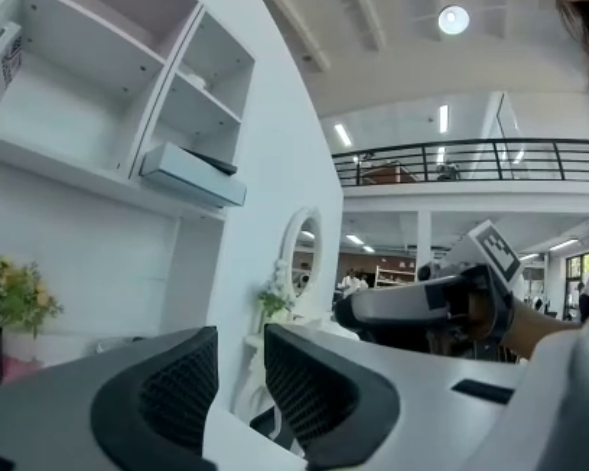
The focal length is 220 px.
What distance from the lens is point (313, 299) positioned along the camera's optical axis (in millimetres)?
1799

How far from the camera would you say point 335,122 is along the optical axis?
16.706ft

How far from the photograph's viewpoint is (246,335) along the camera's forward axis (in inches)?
42.84

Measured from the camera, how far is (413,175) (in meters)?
4.228

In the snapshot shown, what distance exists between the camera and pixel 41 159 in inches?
8.75

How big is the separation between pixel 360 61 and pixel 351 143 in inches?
77.08

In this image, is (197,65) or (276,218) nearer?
(197,65)

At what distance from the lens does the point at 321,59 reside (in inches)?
163.03

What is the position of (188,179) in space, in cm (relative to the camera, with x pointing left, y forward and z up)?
(20.8, 38.9, 11.2)

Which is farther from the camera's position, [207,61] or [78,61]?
[207,61]

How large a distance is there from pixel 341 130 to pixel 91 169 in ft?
18.624

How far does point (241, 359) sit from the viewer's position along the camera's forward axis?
1.066m

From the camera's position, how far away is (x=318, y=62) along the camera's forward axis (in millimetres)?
4195

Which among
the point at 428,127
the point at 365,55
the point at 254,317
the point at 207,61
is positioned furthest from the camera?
the point at 428,127

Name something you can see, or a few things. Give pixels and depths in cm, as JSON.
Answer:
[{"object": "box", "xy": [191, 175], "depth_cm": 39.3}]

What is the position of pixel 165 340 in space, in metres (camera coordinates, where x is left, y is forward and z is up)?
(0.052, 0.076, -0.045)

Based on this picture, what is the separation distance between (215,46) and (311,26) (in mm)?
4723

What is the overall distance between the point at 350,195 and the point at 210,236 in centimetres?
413.6
